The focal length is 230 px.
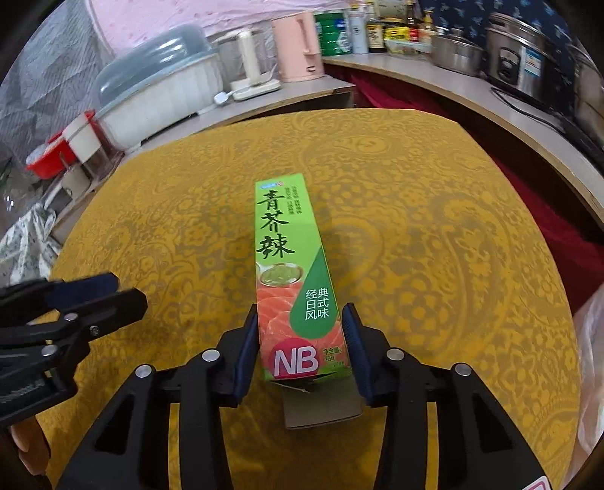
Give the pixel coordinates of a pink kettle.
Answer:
(299,44)

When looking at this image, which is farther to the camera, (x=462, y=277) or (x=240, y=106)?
(x=240, y=106)

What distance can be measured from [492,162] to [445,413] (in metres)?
0.297

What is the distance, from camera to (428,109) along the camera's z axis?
1.318ft

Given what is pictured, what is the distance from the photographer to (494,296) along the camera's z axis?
122 mm

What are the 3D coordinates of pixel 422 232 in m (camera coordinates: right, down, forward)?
(0.090, -0.016, 0.162)

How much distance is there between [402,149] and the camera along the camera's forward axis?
23.0cm

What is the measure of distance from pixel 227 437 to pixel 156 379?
0.071 m

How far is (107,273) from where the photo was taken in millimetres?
119

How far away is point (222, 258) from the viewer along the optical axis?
0.174m

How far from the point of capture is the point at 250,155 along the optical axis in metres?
0.262

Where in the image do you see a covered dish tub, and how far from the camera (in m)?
[157, 86], 0.396 m

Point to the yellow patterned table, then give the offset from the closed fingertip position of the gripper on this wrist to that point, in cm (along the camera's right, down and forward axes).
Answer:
[434,226], offset (10.2, -5.8, 3.5)

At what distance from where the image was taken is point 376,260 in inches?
6.10

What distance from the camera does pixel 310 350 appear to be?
0.095m

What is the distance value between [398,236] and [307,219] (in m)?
0.071

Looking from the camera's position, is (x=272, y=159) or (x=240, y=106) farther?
(x=240, y=106)

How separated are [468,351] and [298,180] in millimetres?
168

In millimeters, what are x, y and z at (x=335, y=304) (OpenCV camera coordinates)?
(15, 24, 108)

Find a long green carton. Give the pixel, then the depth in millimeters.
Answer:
(283, 241), 135 millimeters

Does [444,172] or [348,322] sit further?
[444,172]
